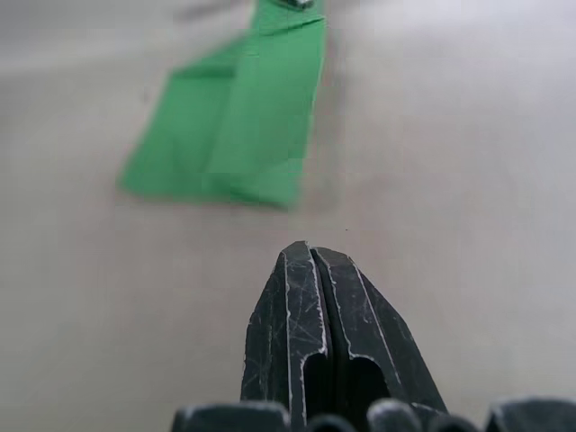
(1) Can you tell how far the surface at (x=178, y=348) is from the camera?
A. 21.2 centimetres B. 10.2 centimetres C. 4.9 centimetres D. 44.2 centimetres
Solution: B
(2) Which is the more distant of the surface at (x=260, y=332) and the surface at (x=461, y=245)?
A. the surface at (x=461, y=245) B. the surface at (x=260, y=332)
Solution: A
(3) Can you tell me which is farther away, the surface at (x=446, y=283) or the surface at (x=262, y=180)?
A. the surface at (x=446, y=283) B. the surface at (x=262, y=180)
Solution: B
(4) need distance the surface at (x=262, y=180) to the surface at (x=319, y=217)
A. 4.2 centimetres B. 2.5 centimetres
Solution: B
